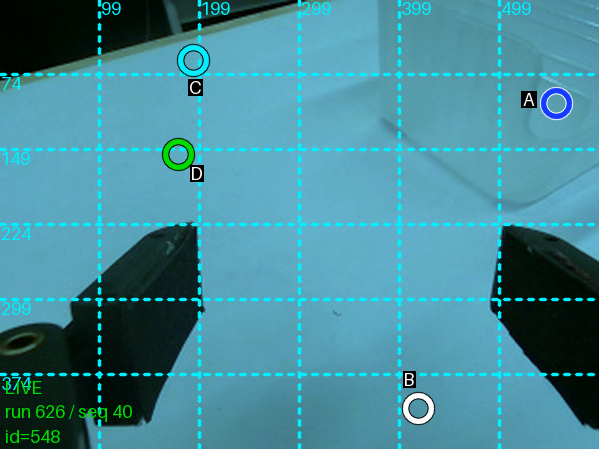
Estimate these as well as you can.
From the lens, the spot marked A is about 20.9 centimetres away.
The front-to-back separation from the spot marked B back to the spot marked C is 23.2 centimetres.
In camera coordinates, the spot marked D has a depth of 29.0 centimetres.
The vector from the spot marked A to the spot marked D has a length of 23.5 centimetres.
